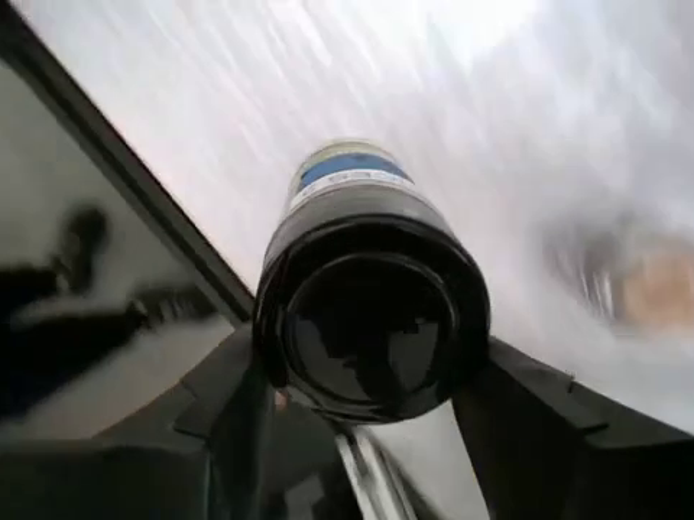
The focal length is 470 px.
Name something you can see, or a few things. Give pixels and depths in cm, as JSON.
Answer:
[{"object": "dark lid", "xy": [372, 325], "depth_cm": 8.2}]

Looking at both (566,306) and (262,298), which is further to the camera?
(566,306)

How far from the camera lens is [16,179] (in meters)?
0.233

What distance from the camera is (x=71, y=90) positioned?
220 mm

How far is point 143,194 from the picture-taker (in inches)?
9.07

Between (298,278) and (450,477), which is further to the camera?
(450,477)

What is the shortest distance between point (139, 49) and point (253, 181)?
0.081 metres

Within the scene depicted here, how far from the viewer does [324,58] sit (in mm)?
206

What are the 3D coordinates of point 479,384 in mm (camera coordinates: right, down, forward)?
(24, 23, 89)

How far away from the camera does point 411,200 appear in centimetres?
9.5

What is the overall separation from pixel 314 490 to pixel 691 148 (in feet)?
0.820

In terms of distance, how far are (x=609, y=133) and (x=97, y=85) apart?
0.766 ft

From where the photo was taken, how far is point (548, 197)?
0.210 metres

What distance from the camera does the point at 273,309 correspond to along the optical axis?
82 mm

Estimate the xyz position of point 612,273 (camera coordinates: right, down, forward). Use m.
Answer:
(0.091, 0.005, 0.166)

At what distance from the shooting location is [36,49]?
0.710 feet

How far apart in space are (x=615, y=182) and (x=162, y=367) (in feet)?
0.795

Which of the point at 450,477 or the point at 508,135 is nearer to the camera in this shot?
the point at 508,135
